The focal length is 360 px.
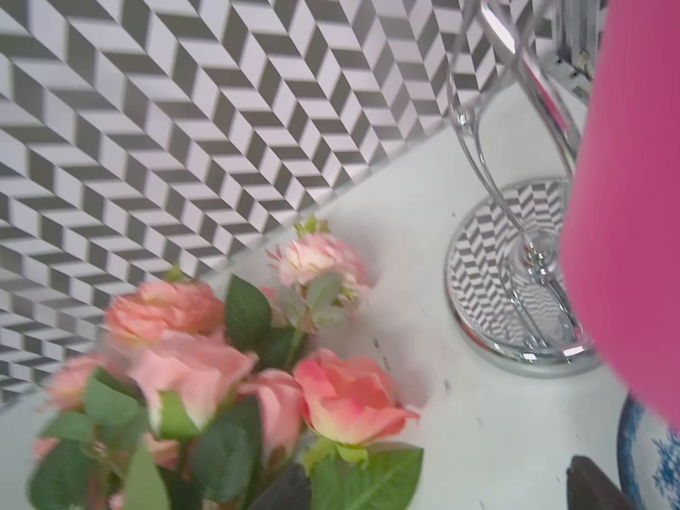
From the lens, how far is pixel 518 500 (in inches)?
7.49

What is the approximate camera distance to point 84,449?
0.260m

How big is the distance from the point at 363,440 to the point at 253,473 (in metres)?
0.066

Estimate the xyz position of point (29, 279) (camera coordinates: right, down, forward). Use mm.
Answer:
(-316, 25, 431)

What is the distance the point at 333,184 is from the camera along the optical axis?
0.432 metres

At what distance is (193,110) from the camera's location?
1.145 feet

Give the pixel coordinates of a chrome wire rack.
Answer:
[515,297]

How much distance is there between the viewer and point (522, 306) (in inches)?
9.04

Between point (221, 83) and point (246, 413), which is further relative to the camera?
point (221, 83)

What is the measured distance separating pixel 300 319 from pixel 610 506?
241 mm

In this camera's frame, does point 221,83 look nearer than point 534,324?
No

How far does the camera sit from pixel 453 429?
8.97 inches

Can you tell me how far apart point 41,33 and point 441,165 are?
1.063 ft

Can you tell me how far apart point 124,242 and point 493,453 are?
412 millimetres

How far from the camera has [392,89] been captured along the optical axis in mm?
364

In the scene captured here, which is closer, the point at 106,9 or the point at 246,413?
the point at 246,413

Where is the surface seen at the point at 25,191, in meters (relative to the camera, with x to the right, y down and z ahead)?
(-0.271, -0.051, 0.368)

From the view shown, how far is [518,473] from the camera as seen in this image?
0.646ft
